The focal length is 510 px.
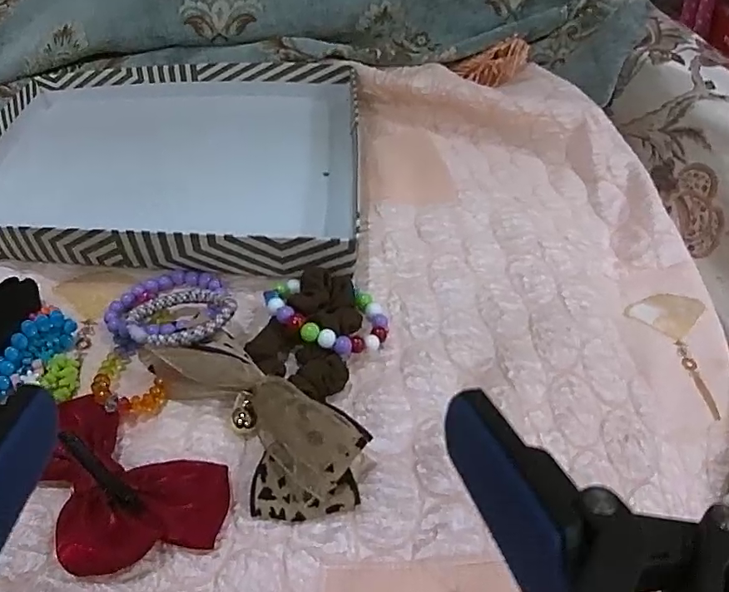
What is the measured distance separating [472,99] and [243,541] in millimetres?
376

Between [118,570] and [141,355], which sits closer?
[118,570]

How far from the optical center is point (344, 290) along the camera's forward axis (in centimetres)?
28.5

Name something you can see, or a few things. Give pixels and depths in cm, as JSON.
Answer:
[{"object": "shallow box", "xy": [137, 253], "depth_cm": 29.3}]

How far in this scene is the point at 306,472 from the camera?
209mm

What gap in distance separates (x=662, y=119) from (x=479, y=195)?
23.8 cm

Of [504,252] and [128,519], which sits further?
[504,252]

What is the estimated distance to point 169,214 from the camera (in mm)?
342

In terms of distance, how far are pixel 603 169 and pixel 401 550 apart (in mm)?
343

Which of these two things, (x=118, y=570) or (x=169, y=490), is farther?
(x=169, y=490)

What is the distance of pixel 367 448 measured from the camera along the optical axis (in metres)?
0.239

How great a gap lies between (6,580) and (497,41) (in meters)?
0.598

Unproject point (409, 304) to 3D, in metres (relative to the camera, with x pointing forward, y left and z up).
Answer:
(0.303, -0.027, -0.005)

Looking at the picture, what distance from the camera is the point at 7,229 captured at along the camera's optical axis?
0.895 feet

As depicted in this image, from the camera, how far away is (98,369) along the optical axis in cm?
25.6

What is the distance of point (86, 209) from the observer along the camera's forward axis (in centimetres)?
34.0

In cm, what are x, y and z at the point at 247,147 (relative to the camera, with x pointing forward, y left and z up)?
(39.7, 9.4, 12.2)

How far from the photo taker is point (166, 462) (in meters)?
0.218
